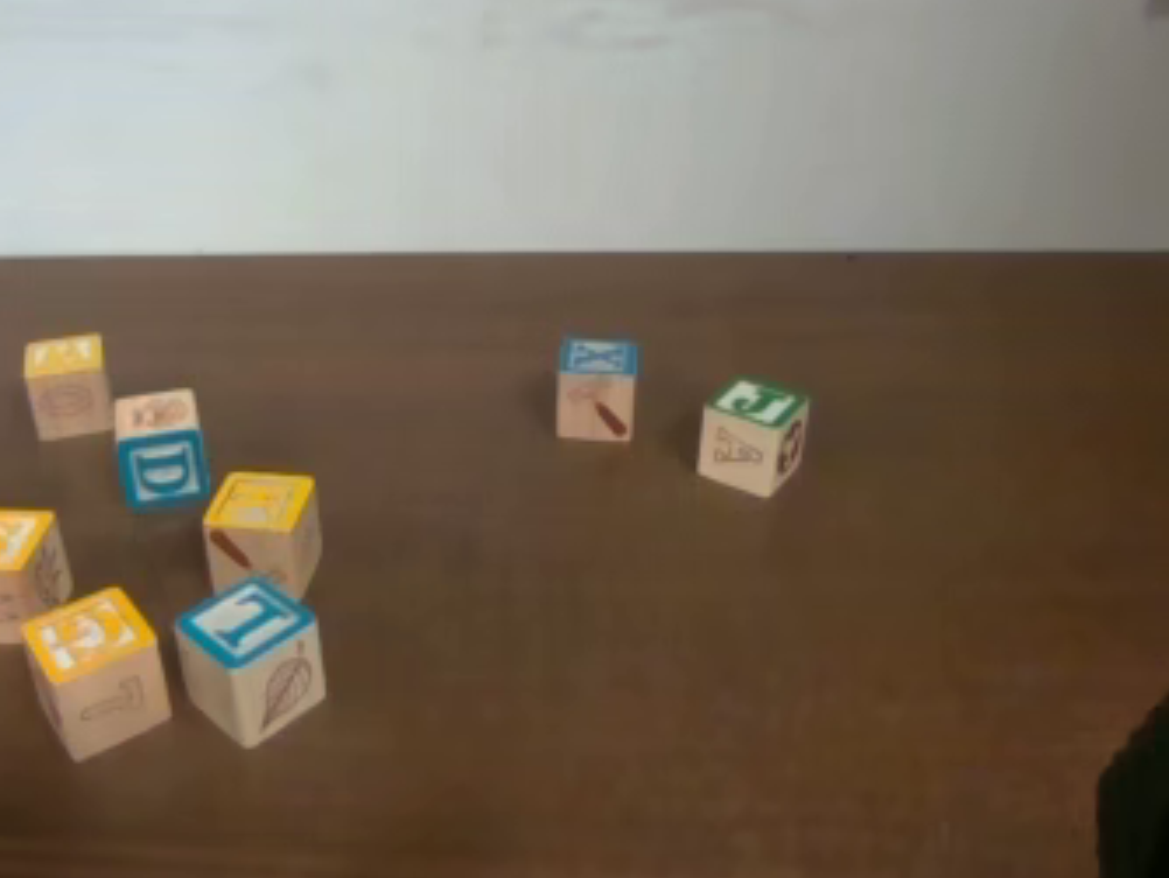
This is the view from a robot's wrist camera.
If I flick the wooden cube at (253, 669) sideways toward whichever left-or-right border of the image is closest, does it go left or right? Left
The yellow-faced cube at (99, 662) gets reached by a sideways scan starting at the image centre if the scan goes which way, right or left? Left
